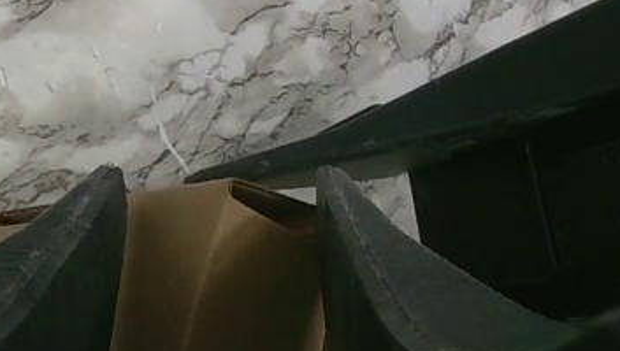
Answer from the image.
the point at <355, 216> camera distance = 11.6 cm.
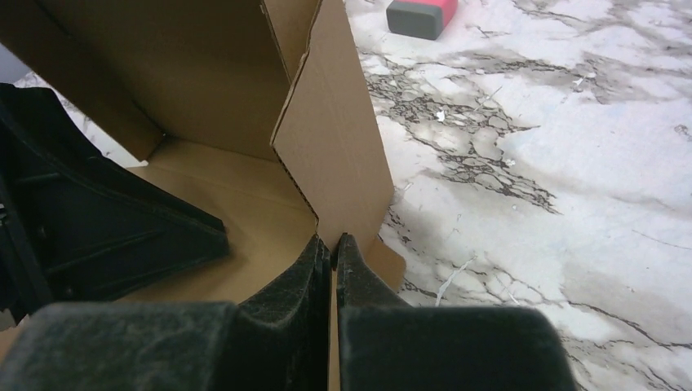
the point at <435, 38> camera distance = 27.0 cm.
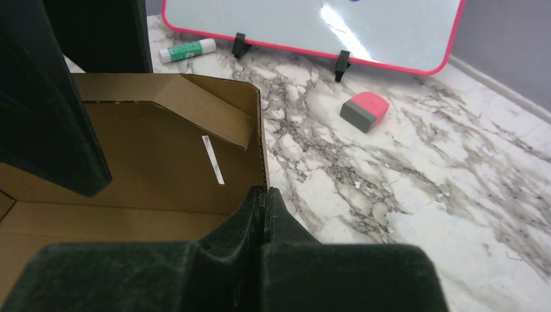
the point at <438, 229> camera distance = 26.5 cm.
